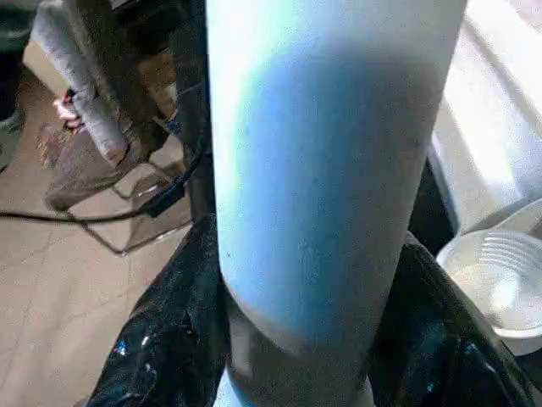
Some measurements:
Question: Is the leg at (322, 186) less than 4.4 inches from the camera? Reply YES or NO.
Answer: YES.

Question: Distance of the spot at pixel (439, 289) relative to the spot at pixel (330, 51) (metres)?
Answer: 0.052 metres.

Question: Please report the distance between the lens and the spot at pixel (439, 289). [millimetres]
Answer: 69 millimetres.

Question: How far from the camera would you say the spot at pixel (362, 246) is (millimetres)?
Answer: 63 millimetres.

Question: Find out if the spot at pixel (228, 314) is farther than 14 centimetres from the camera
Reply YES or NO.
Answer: NO.

